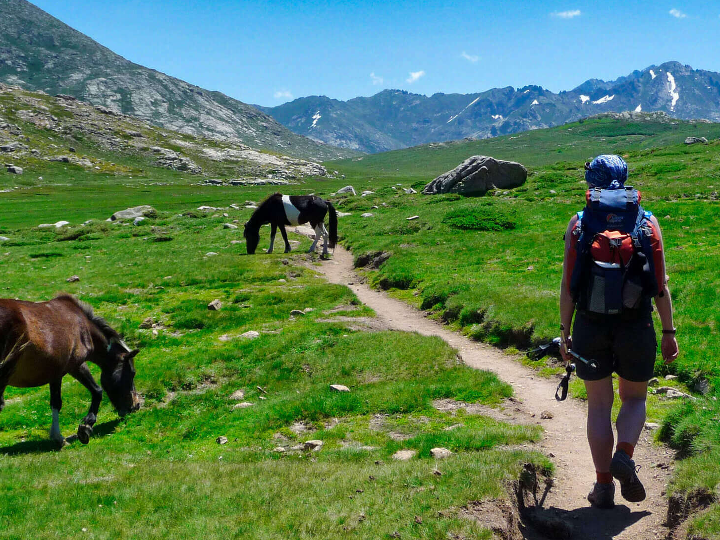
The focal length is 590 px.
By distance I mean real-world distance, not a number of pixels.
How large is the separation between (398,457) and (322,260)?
24803 mm

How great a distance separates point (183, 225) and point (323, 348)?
38311mm

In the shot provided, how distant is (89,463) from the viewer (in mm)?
11114

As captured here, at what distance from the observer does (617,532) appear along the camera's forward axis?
855 cm

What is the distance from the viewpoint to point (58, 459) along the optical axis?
11251mm

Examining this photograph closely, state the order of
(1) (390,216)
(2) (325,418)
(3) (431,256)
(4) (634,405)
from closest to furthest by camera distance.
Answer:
(4) (634,405) < (2) (325,418) < (3) (431,256) < (1) (390,216)

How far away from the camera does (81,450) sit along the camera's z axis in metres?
12.2

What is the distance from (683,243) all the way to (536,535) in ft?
78.6

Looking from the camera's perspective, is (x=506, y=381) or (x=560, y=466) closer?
(x=560, y=466)

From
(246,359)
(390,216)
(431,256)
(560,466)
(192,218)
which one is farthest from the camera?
(192,218)

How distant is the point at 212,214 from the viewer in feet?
205

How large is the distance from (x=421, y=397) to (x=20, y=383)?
28.1 feet

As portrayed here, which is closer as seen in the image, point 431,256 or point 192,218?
point 431,256

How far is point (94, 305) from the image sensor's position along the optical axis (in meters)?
25.2

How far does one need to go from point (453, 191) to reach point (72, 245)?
3341cm

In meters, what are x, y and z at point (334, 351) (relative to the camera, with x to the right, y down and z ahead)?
(-0.69, 2.34, 17.48)

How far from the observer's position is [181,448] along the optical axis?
1271cm

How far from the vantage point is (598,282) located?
764 centimetres

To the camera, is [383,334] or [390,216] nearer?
[383,334]

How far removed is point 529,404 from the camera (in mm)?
13735

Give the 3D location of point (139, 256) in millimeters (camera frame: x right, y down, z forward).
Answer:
(-13242, -898, 37144)

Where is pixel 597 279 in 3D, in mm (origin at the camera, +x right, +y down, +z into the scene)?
(3188, 129, 7634)

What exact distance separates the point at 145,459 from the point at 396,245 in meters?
24.0
